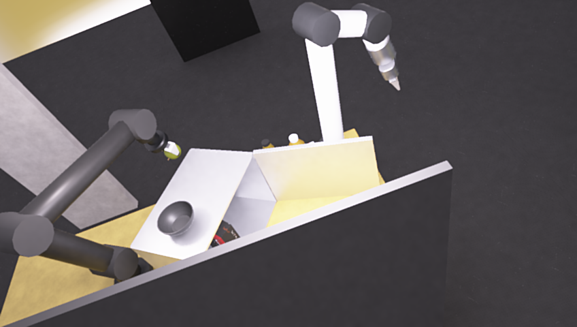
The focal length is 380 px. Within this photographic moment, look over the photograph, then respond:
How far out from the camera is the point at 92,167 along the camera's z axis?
1076 millimetres

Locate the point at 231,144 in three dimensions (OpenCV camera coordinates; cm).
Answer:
(-40.9, -14.0, 269.8)

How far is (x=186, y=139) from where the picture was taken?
9.448ft

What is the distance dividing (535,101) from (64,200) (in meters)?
2.402

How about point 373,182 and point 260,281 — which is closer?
point 260,281

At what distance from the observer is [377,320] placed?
1.090 metres

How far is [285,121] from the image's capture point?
8.838ft

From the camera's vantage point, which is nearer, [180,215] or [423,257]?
[423,257]

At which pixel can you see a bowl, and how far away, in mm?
[175,218], 1069 mm

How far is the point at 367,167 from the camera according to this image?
1.158 meters

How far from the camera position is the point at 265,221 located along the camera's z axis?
1300mm

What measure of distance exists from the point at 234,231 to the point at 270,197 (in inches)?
9.24

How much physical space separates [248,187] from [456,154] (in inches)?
52.51

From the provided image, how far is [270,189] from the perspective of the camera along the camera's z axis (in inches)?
51.01

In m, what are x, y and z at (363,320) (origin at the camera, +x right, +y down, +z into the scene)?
(0.214, 0.445, 1.065)

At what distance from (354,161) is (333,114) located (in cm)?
15.7

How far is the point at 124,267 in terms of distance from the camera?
3.875ft
